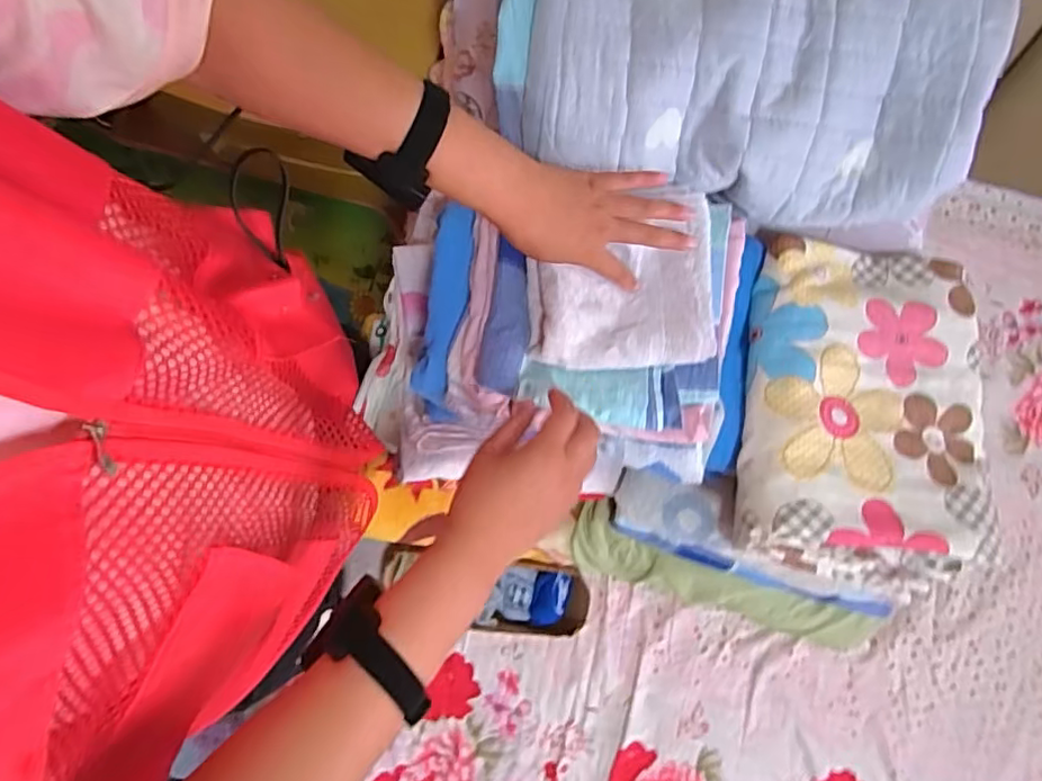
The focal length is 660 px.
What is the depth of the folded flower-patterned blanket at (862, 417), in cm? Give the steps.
Edges: (860, 251), (860, 588)
Actual span ≈ 32.8 cm
Span in pixels = 588 - 251 = 337 px
Distance = focal length × actual span / span in pixels = 660 × 32.8 / 337 = 64.2 cm
